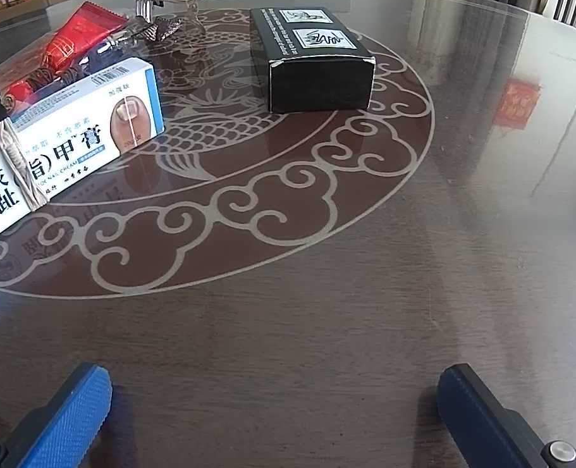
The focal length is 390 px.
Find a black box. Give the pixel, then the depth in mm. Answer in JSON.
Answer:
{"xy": [313, 56], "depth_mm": 183}

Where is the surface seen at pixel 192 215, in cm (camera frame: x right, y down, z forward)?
(-3.9, -0.8, 15.6)

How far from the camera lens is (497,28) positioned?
14.34 inches

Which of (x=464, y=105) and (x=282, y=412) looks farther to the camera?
(x=464, y=105)

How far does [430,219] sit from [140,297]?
12.0cm

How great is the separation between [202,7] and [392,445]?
40.4 cm

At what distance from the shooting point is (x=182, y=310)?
0.128 meters

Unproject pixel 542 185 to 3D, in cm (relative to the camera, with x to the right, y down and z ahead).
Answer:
(13.9, -2.8, 17.9)

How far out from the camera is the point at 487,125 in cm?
21.2

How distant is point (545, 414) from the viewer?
0.102 m

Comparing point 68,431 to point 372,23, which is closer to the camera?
point 68,431

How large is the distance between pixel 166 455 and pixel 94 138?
0.139 metres

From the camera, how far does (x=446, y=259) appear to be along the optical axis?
0.144 meters

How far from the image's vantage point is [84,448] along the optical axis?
0.080 m

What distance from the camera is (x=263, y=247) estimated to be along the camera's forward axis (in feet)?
0.479

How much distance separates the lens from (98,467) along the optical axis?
9.0 cm

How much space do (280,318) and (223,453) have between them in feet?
0.158

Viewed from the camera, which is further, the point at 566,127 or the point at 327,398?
the point at 566,127
